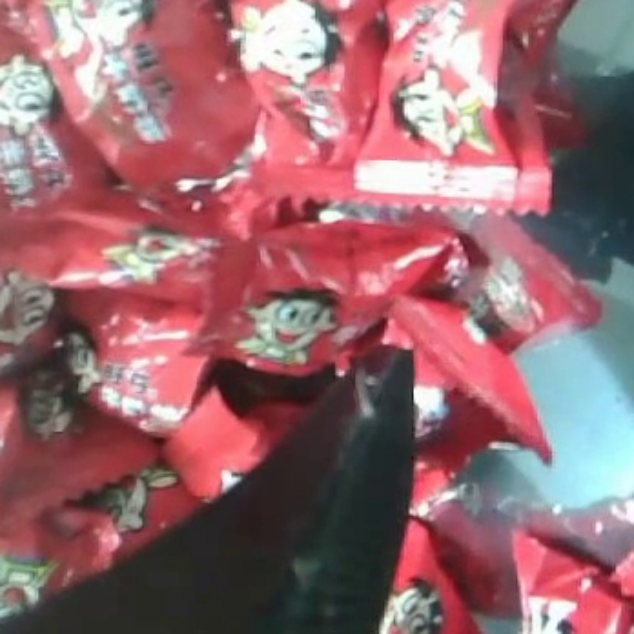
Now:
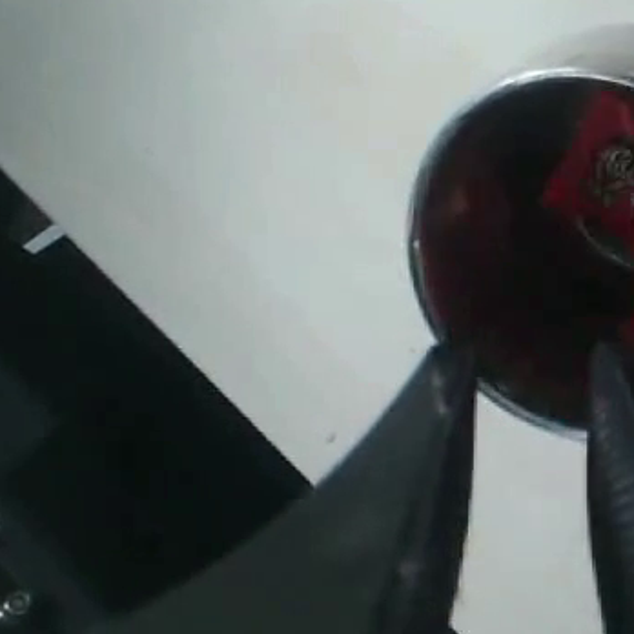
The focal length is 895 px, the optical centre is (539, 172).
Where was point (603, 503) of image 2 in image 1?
on the gripper
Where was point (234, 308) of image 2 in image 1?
out of view
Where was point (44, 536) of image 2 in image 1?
out of view
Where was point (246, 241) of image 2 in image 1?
out of view
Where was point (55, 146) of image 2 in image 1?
out of view
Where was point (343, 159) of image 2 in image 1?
out of view
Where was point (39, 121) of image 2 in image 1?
out of view
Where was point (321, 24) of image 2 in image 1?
out of view
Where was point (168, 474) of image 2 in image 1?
out of view
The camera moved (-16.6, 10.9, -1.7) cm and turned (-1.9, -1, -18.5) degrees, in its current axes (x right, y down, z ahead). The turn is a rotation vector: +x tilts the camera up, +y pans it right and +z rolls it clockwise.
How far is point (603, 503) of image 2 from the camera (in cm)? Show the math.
Same point in image 1: it moves with the camera, so can't triangulate
Depth by eye ≈ 11.0 cm
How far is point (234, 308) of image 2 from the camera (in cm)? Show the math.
Same point in image 1: out of view, so can't triangulate
Depth by eye ≈ 28.0 cm
